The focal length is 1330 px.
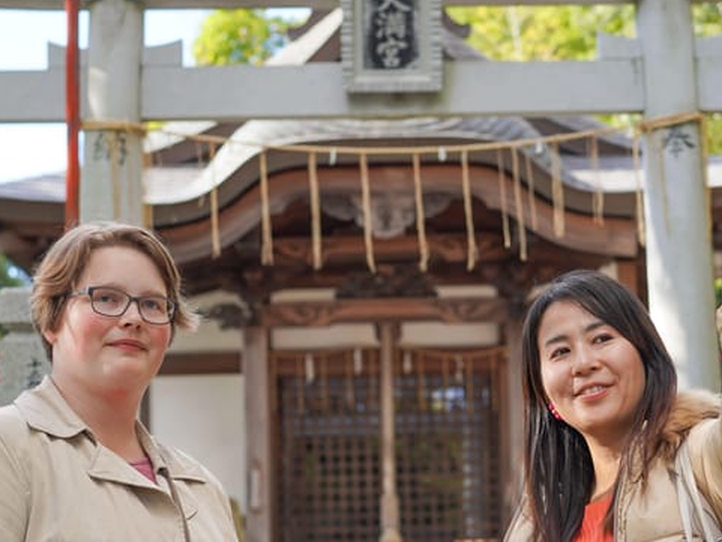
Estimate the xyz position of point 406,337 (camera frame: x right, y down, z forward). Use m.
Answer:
(0.41, 0.61, 12.19)

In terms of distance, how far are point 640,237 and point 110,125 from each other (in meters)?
4.57

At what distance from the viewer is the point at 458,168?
10.3 metres

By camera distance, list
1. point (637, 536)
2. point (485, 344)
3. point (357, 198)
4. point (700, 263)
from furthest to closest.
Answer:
point (485, 344) → point (357, 198) → point (700, 263) → point (637, 536)

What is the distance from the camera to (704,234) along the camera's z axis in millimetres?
7086

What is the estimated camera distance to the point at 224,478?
12283mm

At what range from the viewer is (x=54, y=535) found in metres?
2.30

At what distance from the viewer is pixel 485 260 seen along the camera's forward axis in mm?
11821

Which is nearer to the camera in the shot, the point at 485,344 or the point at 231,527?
the point at 231,527

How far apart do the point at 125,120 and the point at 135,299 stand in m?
4.77

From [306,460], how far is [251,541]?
36.9 inches

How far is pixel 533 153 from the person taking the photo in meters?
10.4

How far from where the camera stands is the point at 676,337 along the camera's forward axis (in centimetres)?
694

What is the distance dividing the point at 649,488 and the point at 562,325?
0.38 meters

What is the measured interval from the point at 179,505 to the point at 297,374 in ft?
32.0

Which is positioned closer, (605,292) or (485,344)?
(605,292)

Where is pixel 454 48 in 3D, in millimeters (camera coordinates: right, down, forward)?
(829, -1968, 11852)

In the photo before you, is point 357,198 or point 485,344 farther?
point 485,344

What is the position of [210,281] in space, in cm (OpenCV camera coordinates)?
(-133, 10, 1191)

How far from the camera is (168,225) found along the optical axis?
35.0 ft

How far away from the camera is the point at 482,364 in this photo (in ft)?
40.2

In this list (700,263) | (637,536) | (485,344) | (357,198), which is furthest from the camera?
(485,344)

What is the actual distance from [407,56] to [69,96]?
1.80m
